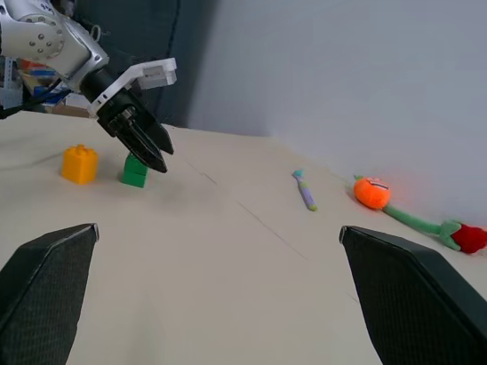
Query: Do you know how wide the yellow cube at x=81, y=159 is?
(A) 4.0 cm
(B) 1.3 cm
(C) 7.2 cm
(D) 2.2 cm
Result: A
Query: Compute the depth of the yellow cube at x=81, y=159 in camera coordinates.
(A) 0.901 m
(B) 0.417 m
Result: B
